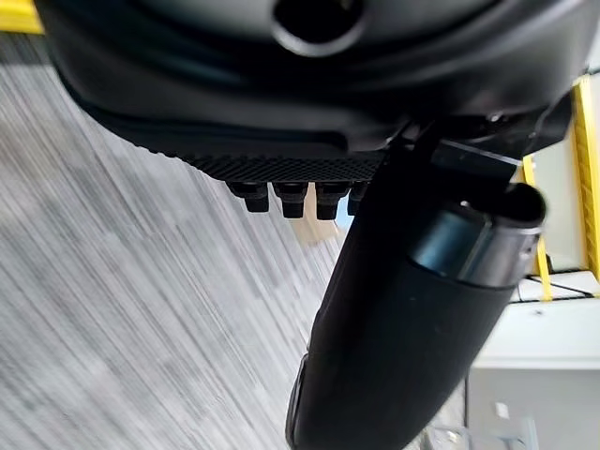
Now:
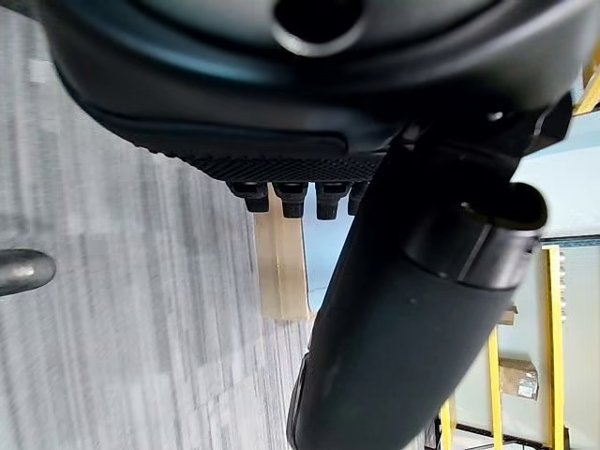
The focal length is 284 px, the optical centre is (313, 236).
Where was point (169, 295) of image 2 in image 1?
[246, 249]
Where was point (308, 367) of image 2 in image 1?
on the gripper
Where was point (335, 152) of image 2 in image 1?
on the gripper
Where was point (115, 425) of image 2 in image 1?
[251, 336]
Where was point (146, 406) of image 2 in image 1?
[263, 321]
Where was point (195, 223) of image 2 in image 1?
hidden
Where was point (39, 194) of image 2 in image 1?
[149, 206]
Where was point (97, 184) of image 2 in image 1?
[175, 186]
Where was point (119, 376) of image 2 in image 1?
[241, 308]
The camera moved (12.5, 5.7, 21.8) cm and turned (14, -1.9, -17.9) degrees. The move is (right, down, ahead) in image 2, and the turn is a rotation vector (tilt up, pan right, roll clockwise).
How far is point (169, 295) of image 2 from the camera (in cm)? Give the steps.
Match in image 1: (246, 249)
Lens distortion: small
Corrected for the turn = (246, 249) rotated by (-14, 1.9, 17.9) degrees = (242, 298)
Shift in x = 242 − 169 = 73 px
Pixels from centre = 242 − 313 = -71 px
Depth = (focal length × move right − pixels from centre × move ahead) ÷ shift = (284 × 12.5 − (-71) × 21.8) ÷ 73 = (3550 − (-1547.8)) ÷ 73 = 5097.8 ÷ 73 = 69.8 cm
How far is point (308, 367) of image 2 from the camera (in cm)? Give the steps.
Match in image 1: it moves with the camera, so can't triangulate
Depth by eye ≈ 8.0 cm
